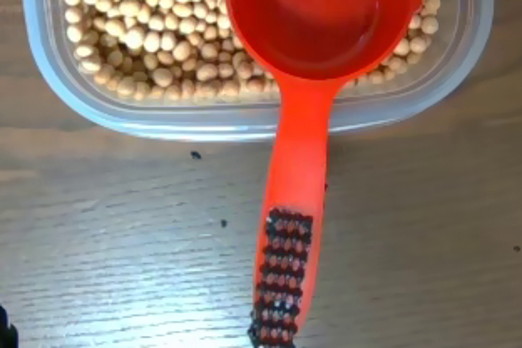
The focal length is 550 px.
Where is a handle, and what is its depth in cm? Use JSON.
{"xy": [296, 161], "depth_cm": 18.4}
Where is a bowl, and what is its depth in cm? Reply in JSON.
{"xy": [372, 106], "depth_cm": 19.7}
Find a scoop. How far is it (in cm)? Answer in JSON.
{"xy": [323, 0], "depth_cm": 19.4}
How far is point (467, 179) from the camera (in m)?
0.264
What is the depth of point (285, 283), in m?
0.187
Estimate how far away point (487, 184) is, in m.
0.264
